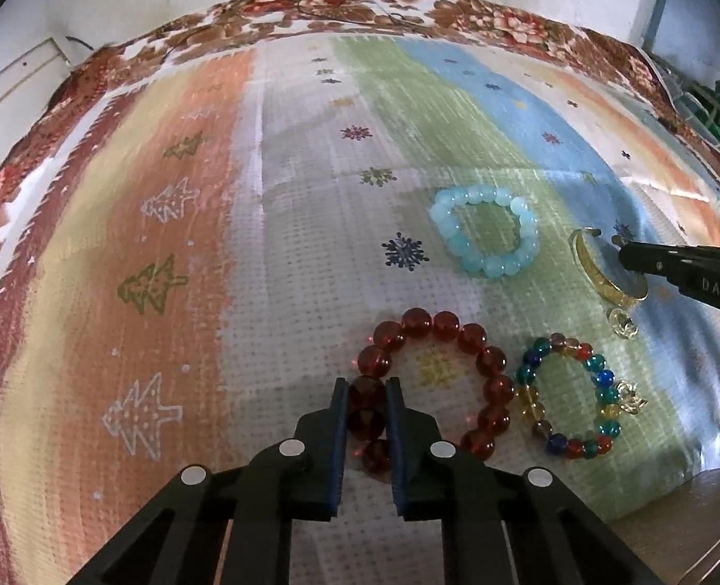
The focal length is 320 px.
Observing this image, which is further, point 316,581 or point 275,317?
point 275,317

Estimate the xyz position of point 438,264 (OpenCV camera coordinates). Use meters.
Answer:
(0.039, -0.014, 0.154)

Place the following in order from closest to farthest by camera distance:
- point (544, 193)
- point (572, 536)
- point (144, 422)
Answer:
point (572, 536) → point (144, 422) → point (544, 193)

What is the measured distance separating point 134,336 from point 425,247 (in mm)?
152

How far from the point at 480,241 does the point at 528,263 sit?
0.098 ft

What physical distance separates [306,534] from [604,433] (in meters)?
0.136

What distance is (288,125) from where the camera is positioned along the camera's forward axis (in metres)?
0.223

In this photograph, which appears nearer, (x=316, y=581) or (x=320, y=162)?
(x=316, y=581)

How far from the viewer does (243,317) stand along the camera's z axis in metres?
0.132

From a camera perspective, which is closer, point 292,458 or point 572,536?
point 572,536

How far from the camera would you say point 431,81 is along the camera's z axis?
0.295 meters

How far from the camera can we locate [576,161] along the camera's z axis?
0.735ft

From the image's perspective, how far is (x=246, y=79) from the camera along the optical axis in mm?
296

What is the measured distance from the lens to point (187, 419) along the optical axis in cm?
10.4

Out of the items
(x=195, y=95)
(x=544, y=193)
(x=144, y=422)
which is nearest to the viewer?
(x=144, y=422)

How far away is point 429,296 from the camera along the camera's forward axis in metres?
0.143

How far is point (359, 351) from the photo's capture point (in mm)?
127

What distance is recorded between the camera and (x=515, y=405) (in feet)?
0.381

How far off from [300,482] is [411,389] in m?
0.066

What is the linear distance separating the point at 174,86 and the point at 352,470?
48.4 cm

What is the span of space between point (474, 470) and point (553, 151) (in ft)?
0.916

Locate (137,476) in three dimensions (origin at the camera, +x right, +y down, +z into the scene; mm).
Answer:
(-89, 70, 87)

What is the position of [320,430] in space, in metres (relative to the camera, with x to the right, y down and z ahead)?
(-0.011, 0.038, 0.082)
